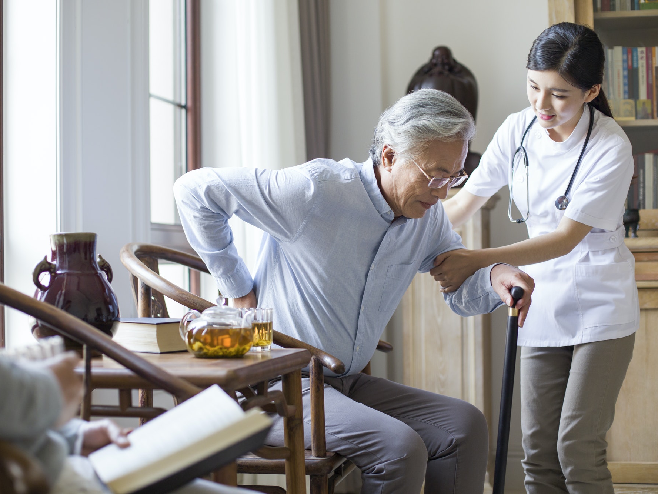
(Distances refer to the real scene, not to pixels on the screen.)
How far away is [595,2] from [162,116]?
1.64 metres

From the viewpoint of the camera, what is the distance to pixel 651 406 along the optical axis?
224 cm

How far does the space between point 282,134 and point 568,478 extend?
1.48m

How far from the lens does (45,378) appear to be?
0.63 m

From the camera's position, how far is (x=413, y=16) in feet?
9.57

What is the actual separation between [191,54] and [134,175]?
72 centimetres

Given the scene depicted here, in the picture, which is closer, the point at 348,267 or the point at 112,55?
the point at 348,267

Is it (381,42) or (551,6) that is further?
(381,42)

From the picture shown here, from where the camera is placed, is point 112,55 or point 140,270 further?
point 112,55

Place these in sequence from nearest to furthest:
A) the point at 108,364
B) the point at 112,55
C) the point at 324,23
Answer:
1. the point at 108,364
2. the point at 112,55
3. the point at 324,23

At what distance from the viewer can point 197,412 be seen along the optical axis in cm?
76

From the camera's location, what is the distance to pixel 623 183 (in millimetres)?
1581

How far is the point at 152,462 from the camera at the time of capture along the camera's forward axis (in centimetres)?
68

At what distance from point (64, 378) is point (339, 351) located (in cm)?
82

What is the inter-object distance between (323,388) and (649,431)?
61.4 inches

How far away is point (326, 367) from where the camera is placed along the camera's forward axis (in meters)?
1.37

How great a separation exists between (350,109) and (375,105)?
0.12 meters

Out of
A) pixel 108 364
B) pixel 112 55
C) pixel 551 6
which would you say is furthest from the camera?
pixel 551 6

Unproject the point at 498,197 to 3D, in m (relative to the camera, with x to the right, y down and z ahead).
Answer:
(0.71, -0.21, 2.69)

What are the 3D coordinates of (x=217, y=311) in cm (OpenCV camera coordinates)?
(-18, 10, 105)

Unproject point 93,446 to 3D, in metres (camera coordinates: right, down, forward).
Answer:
(-0.29, 0.24, 0.78)

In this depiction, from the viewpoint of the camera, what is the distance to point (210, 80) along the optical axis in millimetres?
2378

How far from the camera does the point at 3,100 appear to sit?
1576 mm
